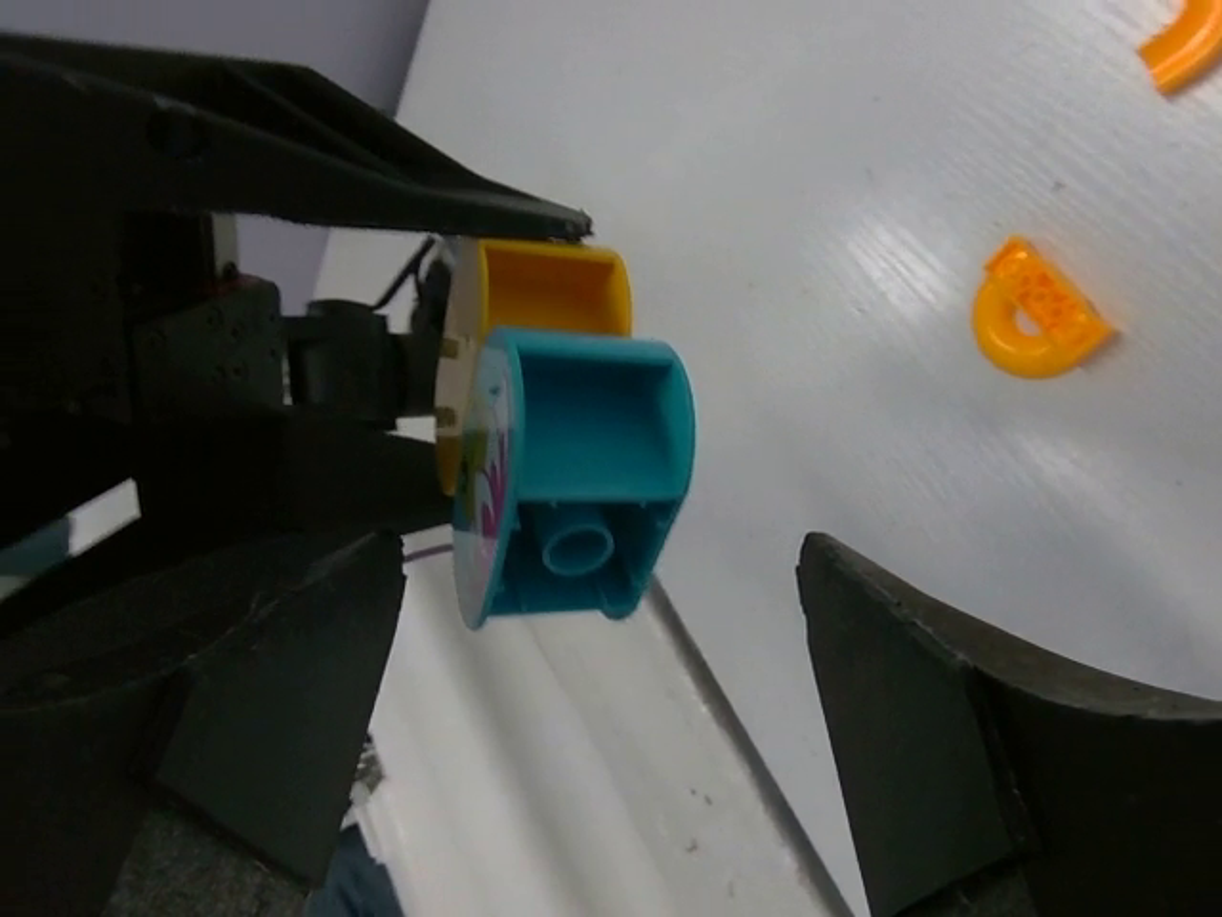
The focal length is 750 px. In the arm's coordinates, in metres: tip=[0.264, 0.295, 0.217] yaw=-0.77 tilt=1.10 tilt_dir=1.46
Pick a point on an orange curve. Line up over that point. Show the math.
Orange curve: pixel (1188, 42)
Spot straight below the gripper: (599, 547)
Error right in the picture ~ 0.042 m
Error up in the picture ~ 0.137 m
Picture right, in the arm's axes = (cos(yaw), sin(yaw)) = (cos(-0.77), sin(-0.77)) = (0.718, -0.696)
Picture up, in the arm's axes = (-sin(yaw), cos(yaw)) = (0.696, 0.718)
Move = error right * picture right + error up * picture up = 0.042 * (0.718, -0.696) + 0.137 * (0.696, 0.718) = (0.126, 0.069) m
New position = tip + move = (0.264, 0.295) + (0.126, 0.069) = (0.390, 0.364) m
Distance to move = sqrt(0.126**2 + 0.069**2) = 0.144 m
Lined up before moving (within 0.02 m)? 0.144 >= 0.02, so no
